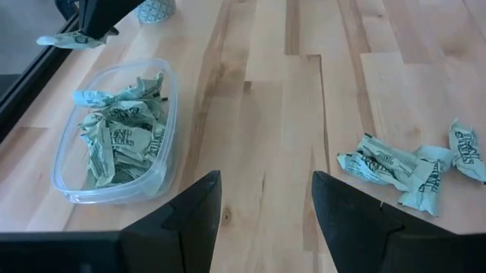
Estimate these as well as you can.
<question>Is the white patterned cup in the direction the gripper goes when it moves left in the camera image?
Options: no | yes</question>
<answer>yes</answer>
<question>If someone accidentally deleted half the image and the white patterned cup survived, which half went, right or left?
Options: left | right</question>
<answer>right</answer>
